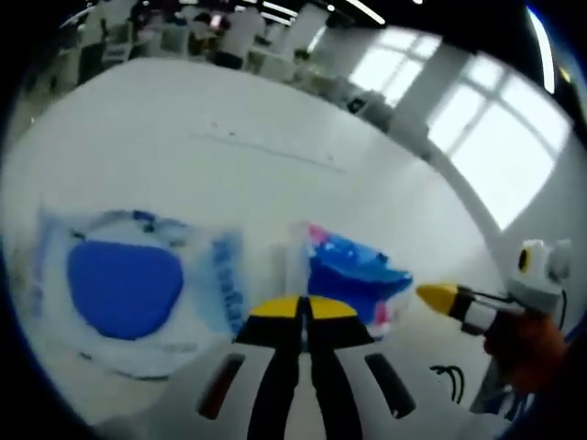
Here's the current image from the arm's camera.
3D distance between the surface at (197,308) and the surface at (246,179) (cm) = 16.3
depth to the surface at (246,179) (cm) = 23.2
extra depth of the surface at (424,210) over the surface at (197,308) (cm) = 38.7
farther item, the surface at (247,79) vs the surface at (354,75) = surface at (354,75)
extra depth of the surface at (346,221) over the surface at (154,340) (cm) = 19.1
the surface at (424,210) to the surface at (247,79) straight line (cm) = 73.9
